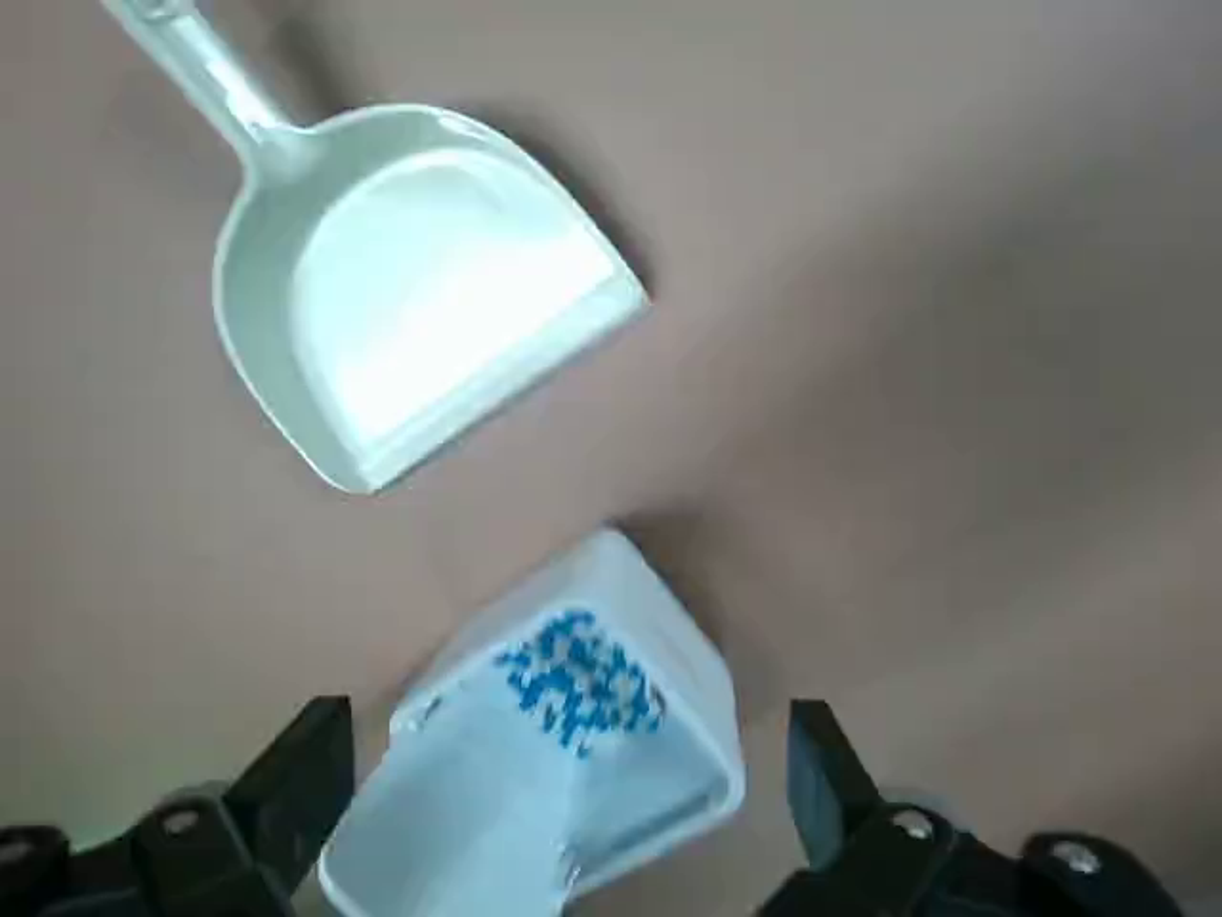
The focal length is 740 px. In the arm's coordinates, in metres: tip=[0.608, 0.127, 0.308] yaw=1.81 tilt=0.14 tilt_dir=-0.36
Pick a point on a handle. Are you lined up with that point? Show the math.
Handle: pixel (176, 37)
Going straight down, the gripper lands at: (649, 428)
Offset right in the picture ~ -0.227 m
Offset up in the picture ~ 0.207 m
Picture right, in the arm's axes = (cos(yaw), sin(yaw)) = (cos(1.81), sin(1.81)) = (-0.237, 0.972)
Picture up, in the arm's axes = (-sin(yaw), cos(yaw)) = (-0.972, -0.237)
Move = offset right * picture right + offset up * picture up = -0.227 * (-0.237, 0.972) + 0.207 * (-0.972, -0.237) = (-0.147, -0.270) m
New position = tip + move = (0.608, 0.127) + (-0.147, -0.270) = (0.461, -0.143) m
Length of the move = sqrt((-0.147)**2 + (-0.270)**2) = 0.307 m
Lined up (within 0.02 m)? 0.307 >= 0.02, so no
